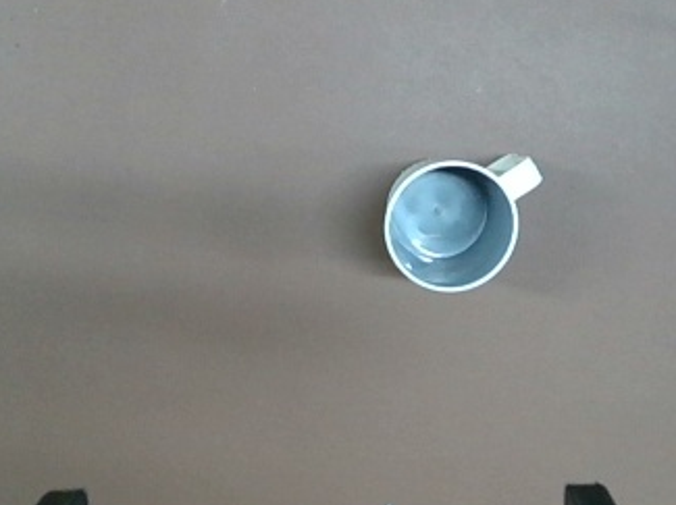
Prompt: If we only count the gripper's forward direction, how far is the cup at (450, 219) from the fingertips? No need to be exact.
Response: About 42 cm.

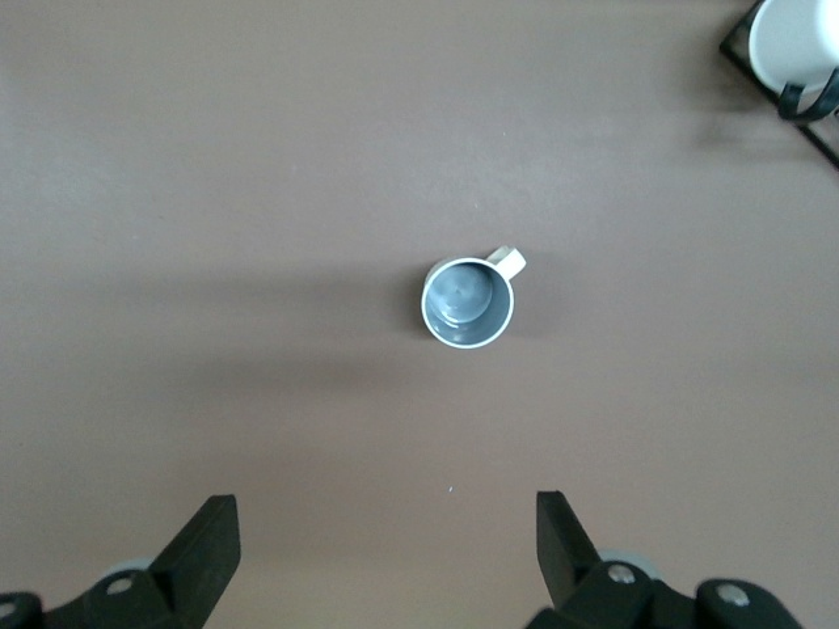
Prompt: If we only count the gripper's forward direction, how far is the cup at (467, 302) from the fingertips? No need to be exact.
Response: About 39 cm.

